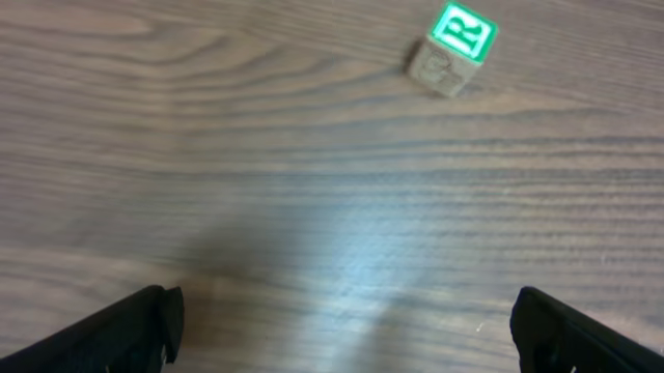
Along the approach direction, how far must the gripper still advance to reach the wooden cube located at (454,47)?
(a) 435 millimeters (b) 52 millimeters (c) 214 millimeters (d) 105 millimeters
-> (d)
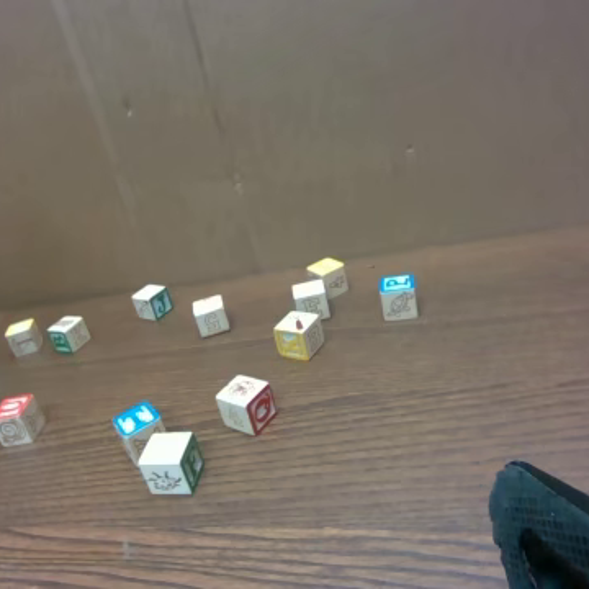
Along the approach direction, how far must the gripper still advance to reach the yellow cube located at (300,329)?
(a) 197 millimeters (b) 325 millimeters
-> (b)
